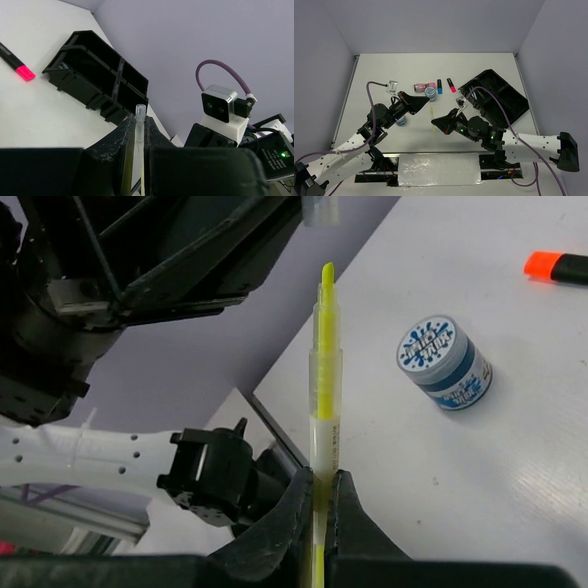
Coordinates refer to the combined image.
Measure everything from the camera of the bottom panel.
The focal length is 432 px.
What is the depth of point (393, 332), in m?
0.531
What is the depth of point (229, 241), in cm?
13.2
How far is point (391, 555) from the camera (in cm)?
7.7
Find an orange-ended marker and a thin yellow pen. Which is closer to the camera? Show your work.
Orange-ended marker: pixel (587, 269), depth ~ 37.3 cm
Thin yellow pen: pixel (324, 375), depth ~ 12.6 cm
Depths: 12.6 < 37.3
Closer to the camera: thin yellow pen
